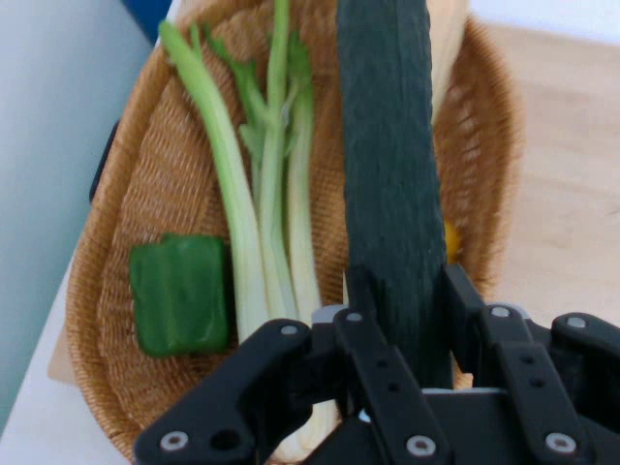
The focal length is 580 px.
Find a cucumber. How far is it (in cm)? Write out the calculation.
Position in the image: (387, 174)
Endpoints: (345, 196), (440, 189)
Apparent size = sqrt((440 - 345)**2 + (196 - 189)**2) = 95 px
Actual size ~ 3.2 cm
Depth = focal length * actual size / apparent size = 580 * 3.2 / 95 = 19.5 cm
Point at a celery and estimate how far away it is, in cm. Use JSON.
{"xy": [265, 194], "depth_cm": 39.3}
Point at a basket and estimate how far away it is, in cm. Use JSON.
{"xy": [145, 184], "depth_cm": 42.6}
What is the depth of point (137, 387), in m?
0.40
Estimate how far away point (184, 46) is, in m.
0.41
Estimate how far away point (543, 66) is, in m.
0.45
